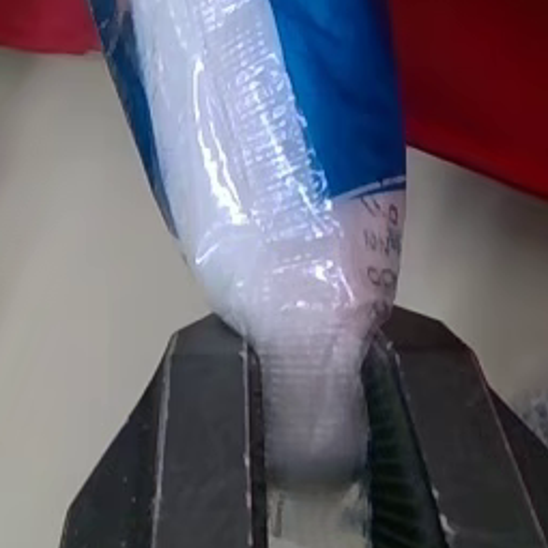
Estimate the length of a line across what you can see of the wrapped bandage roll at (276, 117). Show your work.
Physical size ≈ 2.9 cm
Edge pixels: (142, 158), (399, 81)
Size in the image = √((399 - 142)² + (158 - 81)²) = 268 px
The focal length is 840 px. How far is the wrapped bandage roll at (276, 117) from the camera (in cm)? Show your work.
Depth = focal length × physical size / size in the image = 840 × 2.9 / 268 = 9.1 cm
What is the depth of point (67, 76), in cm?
20.4
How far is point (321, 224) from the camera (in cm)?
8.1
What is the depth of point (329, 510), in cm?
8.1
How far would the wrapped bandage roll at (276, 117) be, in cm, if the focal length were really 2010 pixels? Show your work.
Depth = focal length × physical size / size in the image = 2010 × 2.9 / 268 = 21.8 cm
